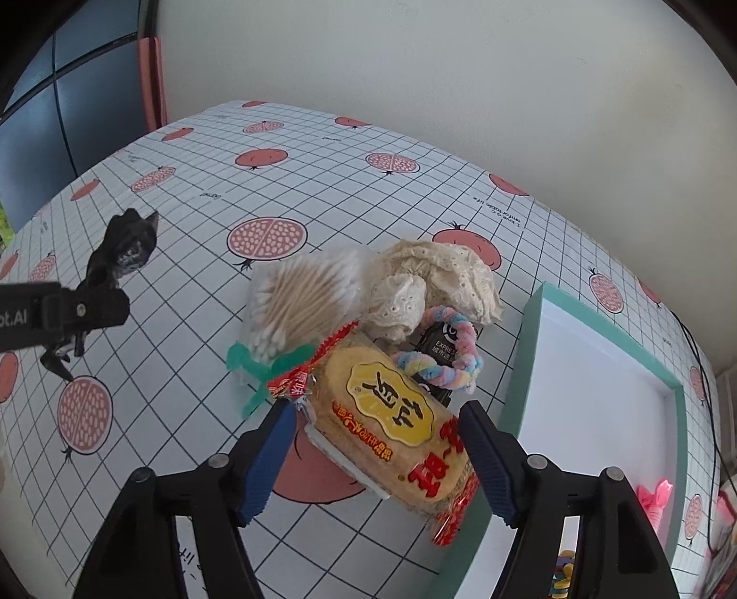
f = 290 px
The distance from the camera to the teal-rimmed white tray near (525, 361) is 17 centimeters.
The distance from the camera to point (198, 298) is 19 centimeters.
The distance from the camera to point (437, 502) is 9 centimeters.
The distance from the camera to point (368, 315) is 15 centimeters.
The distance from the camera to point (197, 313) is 18 centimeters.
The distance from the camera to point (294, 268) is 18 centimeters.
